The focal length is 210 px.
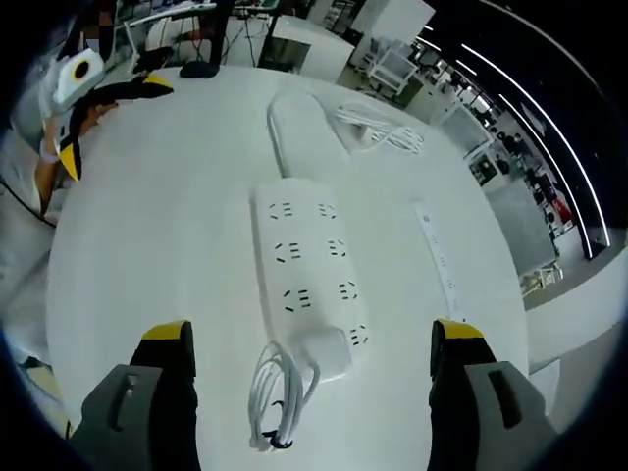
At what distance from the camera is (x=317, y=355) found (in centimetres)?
10.8

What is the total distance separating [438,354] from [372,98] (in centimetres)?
72.7

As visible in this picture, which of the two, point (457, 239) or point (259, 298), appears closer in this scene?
point (259, 298)

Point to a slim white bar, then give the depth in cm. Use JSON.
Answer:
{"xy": [437, 260], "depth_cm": 30.6}

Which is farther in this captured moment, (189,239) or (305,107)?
(305,107)

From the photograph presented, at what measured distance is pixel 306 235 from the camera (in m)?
0.197

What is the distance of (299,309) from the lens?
0.167 metres

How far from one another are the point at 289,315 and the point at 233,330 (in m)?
0.055

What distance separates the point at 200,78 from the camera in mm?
317

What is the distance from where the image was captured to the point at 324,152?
316 millimetres

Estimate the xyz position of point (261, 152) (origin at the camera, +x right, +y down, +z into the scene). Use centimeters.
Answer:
(-7.1, -11.6, 26.8)

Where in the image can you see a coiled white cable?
[280, 392]

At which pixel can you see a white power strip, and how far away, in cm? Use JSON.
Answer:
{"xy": [309, 270], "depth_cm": 18.3}

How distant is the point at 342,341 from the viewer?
0.386 ft

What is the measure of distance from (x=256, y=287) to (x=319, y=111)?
14.58 inches

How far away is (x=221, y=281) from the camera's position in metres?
0.179

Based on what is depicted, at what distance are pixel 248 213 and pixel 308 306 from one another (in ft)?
0.392

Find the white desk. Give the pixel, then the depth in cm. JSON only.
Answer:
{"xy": [157, 245], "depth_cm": 16.7}

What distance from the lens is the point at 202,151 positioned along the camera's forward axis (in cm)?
23.4

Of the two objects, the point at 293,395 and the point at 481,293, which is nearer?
the point at 293,395

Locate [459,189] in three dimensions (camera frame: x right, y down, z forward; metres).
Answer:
(0.440, -0.136, 0.498)
